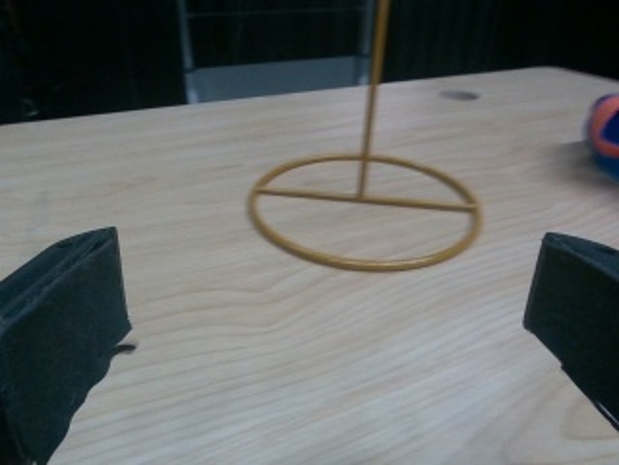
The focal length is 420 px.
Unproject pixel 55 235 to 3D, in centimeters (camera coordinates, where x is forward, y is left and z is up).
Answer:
(26.2, 16.5, -0.2)

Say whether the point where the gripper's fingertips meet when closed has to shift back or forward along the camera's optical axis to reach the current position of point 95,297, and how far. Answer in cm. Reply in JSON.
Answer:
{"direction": "back", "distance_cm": 3.9}

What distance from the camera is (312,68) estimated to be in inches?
71.26

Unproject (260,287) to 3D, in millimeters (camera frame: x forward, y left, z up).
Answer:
(223, 27, -29)

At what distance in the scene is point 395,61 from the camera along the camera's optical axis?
95.83 inches

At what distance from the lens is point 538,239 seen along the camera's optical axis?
0.27 metres

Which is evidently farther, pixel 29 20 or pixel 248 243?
pixel 29 20

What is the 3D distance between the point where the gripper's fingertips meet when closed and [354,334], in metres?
0.10

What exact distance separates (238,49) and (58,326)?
2042 mm

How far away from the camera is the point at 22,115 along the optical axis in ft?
3.94

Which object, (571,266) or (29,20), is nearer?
(571,266)

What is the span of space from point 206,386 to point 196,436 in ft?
0.07

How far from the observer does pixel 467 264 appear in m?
0.24

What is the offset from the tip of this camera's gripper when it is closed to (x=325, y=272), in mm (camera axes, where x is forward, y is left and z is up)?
(123, -6, -15)

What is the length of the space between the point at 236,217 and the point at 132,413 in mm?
151

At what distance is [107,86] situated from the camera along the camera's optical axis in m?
1.54

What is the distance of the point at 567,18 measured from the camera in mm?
1377

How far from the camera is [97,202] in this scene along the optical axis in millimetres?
298

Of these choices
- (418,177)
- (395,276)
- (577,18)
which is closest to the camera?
(395,276)

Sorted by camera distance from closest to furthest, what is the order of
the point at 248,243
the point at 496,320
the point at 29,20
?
the point at 496,320
the point at 248,243
the point at 29,20

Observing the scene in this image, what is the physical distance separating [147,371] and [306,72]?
5.903ft

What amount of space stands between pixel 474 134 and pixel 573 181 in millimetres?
111

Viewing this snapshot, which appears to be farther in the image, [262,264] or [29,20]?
[29,20]

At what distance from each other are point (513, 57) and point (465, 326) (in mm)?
1590

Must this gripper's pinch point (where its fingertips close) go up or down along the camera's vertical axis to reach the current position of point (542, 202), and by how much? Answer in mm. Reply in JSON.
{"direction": "up", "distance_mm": 29}

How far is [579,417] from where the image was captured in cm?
16.5

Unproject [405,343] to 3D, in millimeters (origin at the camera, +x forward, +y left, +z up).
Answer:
(193, -43, -51)
